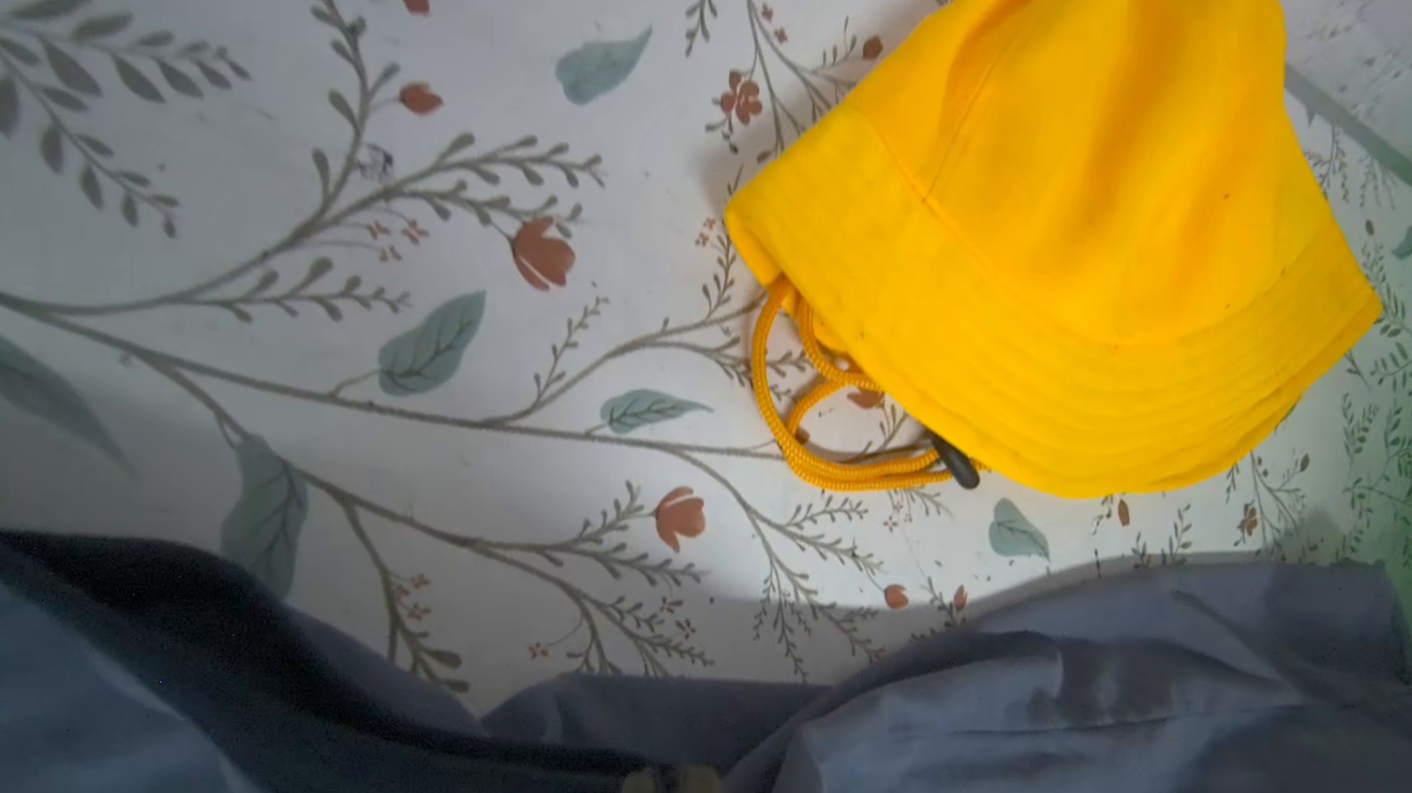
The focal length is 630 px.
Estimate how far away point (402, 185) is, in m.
0.144
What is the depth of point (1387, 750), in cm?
24.9
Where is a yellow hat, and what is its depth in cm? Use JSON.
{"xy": [1068, 214], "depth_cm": 19.0}
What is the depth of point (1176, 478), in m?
0.231
